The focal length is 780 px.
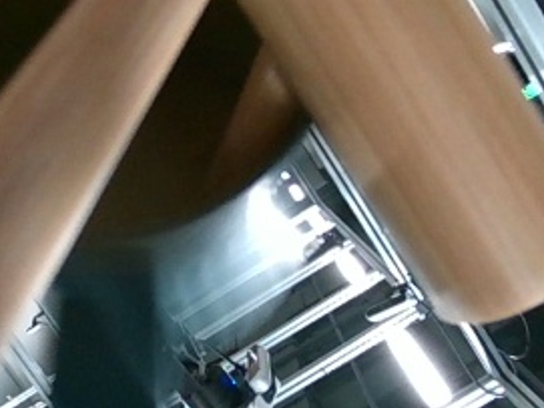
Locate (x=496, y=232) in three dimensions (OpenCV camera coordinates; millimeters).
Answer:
(27, 4, 99)

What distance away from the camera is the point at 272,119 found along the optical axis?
115mm

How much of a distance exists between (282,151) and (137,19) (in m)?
0.050

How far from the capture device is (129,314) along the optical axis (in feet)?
0.365

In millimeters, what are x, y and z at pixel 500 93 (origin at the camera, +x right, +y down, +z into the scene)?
(27, -13, 97)

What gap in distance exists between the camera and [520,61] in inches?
22.67

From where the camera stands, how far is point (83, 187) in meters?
0.059

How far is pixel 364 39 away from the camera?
96 mm

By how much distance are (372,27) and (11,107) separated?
5.0 centimetres

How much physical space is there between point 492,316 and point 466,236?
0.038 ft

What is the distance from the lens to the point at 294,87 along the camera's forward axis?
10.7 cm

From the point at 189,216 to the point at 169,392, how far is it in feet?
0.098

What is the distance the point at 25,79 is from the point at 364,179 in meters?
0.055

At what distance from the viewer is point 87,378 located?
11.5 cm

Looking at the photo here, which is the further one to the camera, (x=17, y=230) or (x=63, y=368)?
(x=63, y=368)

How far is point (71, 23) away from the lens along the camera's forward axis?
0.218ft

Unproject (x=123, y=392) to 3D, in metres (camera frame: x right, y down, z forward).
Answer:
(-0.023, 0.029, 0.117)

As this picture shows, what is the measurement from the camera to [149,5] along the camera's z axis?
0.230ft

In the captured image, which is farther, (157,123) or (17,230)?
(157,123)
